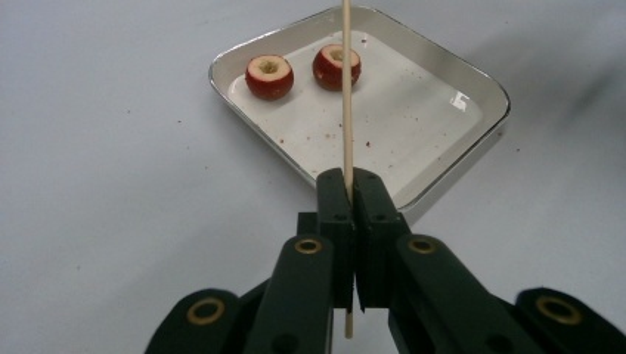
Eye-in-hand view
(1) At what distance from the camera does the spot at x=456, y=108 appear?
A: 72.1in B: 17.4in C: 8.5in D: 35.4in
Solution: C
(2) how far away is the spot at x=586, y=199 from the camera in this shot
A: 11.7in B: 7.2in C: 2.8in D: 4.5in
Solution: B
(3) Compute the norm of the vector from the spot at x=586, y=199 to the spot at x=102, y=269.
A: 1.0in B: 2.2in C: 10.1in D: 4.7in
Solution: C
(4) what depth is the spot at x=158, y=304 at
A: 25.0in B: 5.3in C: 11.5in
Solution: B
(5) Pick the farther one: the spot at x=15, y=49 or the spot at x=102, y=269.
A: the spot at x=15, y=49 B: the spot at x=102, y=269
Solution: A
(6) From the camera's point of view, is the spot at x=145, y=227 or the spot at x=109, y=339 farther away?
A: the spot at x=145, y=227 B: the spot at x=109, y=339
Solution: A
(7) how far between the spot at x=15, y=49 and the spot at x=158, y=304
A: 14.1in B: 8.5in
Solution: B
